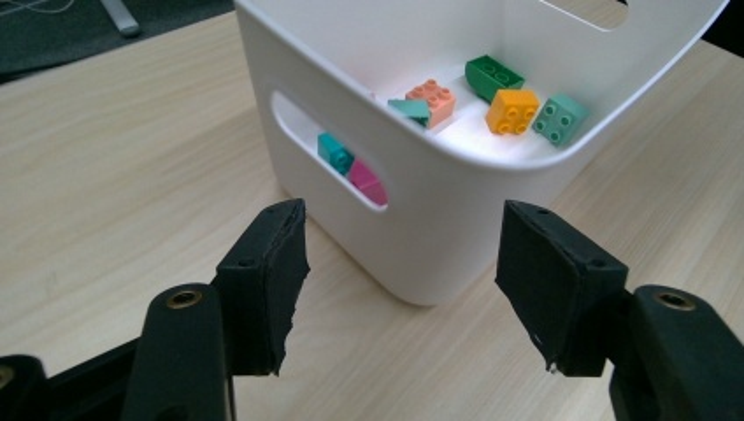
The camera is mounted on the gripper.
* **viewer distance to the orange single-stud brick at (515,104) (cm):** 31.0
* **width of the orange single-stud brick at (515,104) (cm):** 3.8
